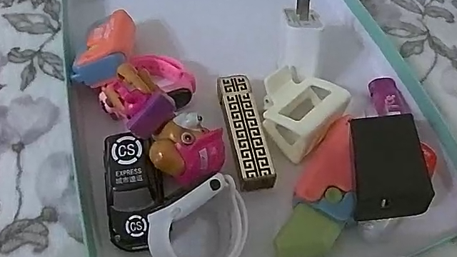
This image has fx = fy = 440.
Question: In the horizontal range covered by the purple tube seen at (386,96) and the black toy car, is the black toy car at the right or left end?
Answer: left

Question: If the purple tube gets towed away from the middle of the image, which side goes first, left or right?
Answer: right

Question: Which half, bottom or top, does the black toy car occupy after the frame is given a three-quarter turn clockwise?
Answer: bottom

